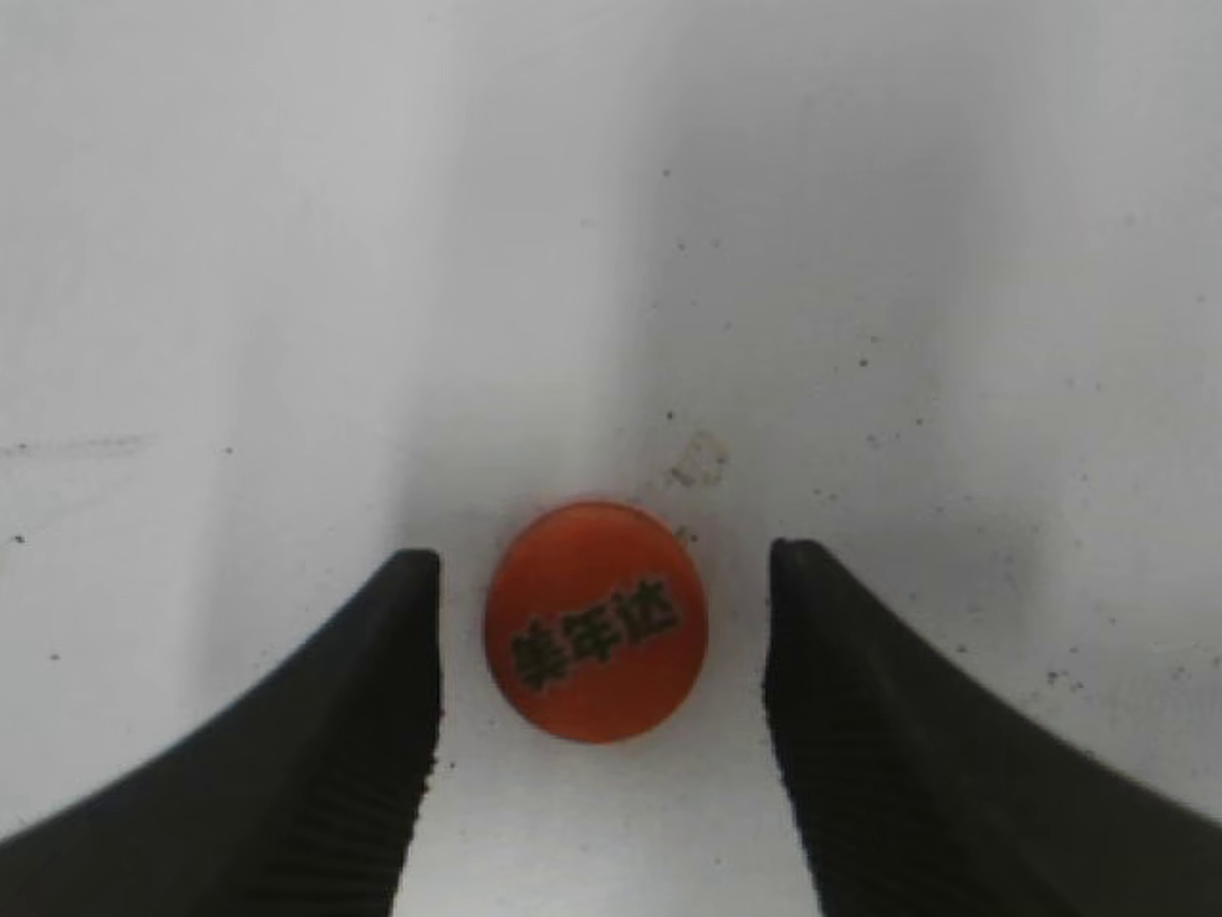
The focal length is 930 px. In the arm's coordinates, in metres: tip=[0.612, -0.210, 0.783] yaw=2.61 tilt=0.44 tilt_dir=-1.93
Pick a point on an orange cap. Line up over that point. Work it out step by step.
Orange cap: pixel (596, 625)
Going straight down, the gripper lands at: (606, 620)
Gap right in the picture ≈ 0.000 m
Gap up in the picture ≈ 0.000 m
Picture right, in the arm's axes = (cos(yaw), sin(yaw)) = (cos(2.61), sin(2.61)) = (-0.862, 0.507)
Picture up, in the arm's axes = (-sin(yaw), cos(yaw)) = (-0.507, -0.862)
Move = gap right · picture right + gap up · picture up = 0.000 · (-0.862, 0.507) + 0.000 · (-0.507, -0.862) = (0.000, 0.000) m
Target = tip + move = (0.612, -0.210) + (0.000, 0.000) = (0.612, -0.210) m
Distance to move = √(0.000² + 0.000²) = 0.000 m
Lined up already (within 0.02 m)? 0.000 < 0.02, so yes
